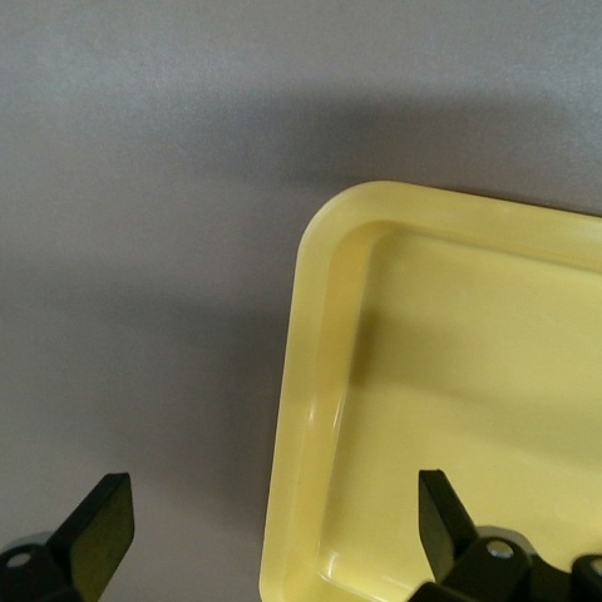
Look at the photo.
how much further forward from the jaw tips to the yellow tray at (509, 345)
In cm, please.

Roughly 4.4 centimeters

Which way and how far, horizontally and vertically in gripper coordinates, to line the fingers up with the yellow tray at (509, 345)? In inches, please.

3.8 inches to the right / 1.5 inches up

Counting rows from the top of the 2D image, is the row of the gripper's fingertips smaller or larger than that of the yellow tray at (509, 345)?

Larger

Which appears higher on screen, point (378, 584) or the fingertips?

The fingertips

